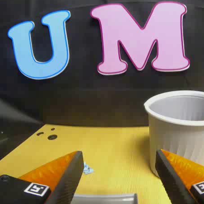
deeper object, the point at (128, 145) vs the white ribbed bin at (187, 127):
the point at (128, 145)
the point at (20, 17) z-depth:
47.3 cm
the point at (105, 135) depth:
66.3 cm
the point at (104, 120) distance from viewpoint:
67.6 cm
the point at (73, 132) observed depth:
72.2 cm
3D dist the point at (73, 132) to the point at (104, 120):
18.7 cm
